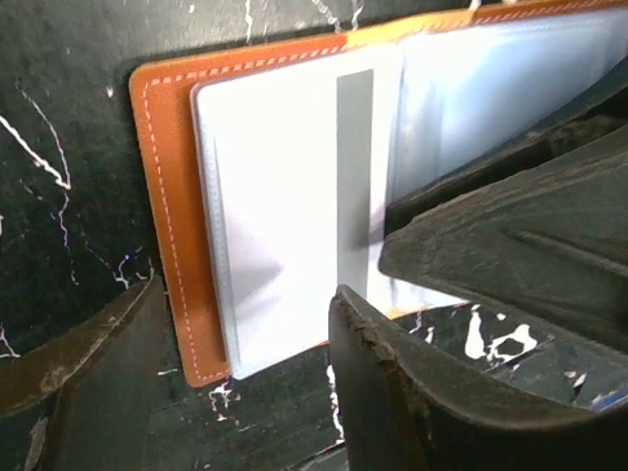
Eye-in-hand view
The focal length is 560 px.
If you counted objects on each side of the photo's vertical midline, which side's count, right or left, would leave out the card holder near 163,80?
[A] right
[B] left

A

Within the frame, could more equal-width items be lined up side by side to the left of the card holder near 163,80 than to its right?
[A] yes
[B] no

B

